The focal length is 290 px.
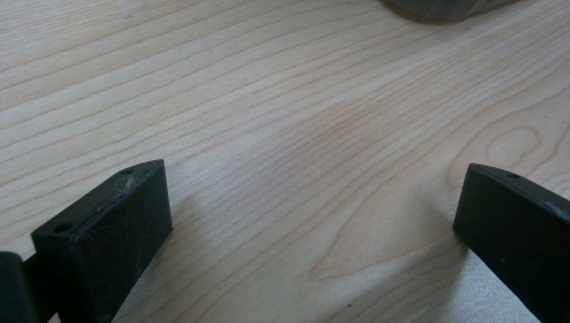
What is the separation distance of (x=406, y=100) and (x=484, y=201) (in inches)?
2.22

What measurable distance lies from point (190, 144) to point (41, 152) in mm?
55

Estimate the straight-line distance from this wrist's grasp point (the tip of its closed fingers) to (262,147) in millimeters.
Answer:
22

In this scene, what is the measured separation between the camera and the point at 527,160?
0.11 m

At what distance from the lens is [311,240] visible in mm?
95

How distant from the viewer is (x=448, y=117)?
0.12 m

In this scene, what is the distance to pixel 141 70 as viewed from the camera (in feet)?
0.40

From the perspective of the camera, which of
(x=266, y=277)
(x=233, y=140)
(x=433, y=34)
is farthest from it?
(x=433, y=34)

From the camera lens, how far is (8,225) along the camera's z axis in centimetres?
9.6

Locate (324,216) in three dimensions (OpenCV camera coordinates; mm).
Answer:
(13, 18, 98)

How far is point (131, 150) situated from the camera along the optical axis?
10.8cm

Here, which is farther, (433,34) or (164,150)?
(433,34)

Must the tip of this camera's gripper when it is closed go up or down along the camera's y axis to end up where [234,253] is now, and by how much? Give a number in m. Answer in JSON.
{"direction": "down", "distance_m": 0.022}

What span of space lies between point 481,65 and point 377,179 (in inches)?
2.99

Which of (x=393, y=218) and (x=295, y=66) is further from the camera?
(x=295, y=66)

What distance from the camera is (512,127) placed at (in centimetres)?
11.3

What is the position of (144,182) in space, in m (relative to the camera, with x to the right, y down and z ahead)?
(-0.035, 0.005, 0.073)

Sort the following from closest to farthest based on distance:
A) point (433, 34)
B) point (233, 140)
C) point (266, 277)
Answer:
point (266, 277) → point (233, 140) → point (433, 34)

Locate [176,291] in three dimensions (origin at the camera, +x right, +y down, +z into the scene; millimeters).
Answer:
(-33, 39, 88)

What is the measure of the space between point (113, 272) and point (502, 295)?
0.349 ft

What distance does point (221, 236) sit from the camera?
0.10 meters

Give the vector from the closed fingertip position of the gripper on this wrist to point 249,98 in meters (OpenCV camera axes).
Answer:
(-0.024, -0.033, 0.005)

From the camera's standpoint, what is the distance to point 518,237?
0.214ft

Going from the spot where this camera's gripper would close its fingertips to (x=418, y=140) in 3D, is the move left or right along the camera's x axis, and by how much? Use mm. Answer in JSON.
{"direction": "right", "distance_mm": 41}

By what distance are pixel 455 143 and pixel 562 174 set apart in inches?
1.48

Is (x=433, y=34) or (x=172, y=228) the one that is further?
(x=433, y=34)

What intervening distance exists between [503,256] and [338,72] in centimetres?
8.7
